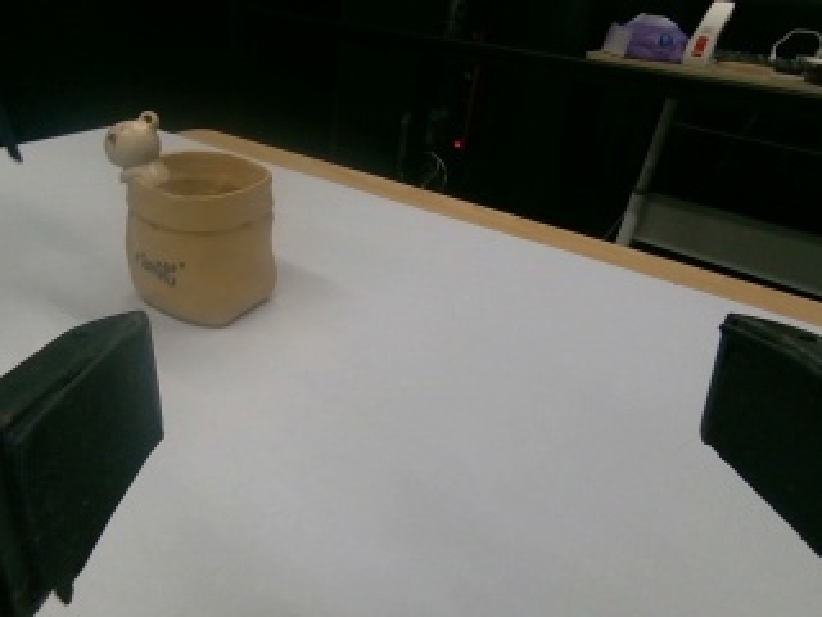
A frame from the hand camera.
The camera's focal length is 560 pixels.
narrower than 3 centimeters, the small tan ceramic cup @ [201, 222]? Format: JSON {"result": false}
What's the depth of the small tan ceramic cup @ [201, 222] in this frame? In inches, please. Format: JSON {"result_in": 10.8}
